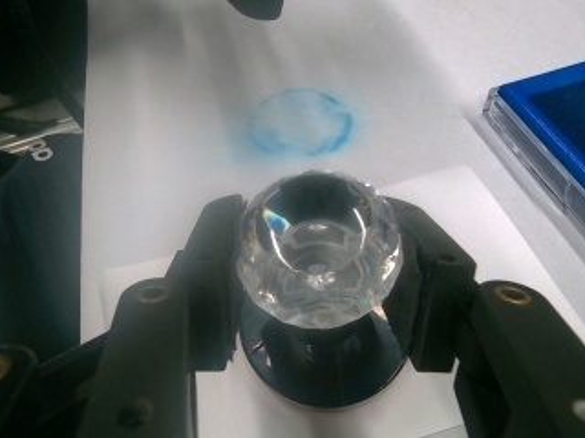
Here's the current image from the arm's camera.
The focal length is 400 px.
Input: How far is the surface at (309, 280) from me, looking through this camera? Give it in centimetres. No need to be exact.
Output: 7cm.
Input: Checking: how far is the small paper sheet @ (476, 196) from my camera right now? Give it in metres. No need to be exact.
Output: 0.16m.
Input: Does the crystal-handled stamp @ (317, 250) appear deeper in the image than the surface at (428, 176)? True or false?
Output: False.
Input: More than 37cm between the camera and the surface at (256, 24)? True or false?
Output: False.
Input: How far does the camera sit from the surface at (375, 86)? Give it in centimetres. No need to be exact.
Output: 19cm.
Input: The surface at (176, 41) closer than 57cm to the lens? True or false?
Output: True.
